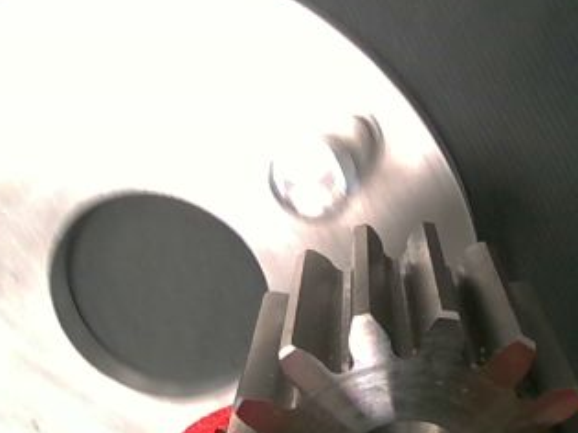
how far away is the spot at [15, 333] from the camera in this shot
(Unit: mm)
It's roughly 172 mm from the lens.

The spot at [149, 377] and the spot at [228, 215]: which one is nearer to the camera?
That would be the spot at [228, 215].

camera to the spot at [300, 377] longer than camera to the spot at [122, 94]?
No.

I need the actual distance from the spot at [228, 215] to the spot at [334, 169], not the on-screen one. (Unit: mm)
Roughly 25 mm.

